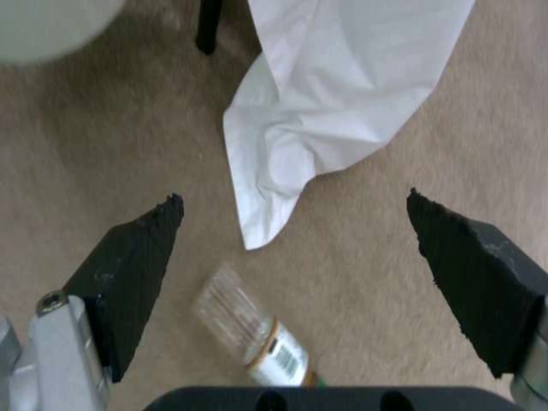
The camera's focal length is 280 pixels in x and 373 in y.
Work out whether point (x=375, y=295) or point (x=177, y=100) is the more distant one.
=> point (x=375, y=295)
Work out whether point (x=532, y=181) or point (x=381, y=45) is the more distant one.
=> point (x=532, y=181)
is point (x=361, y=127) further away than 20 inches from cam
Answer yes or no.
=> no
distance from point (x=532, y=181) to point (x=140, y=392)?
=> 29.0 inches
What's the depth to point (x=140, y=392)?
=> 10.7 inches
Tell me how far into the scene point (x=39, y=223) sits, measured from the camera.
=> 10.5 inches
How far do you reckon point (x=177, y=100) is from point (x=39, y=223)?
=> 6.6 inches
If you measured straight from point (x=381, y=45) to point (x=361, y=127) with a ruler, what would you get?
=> 2.9 inches
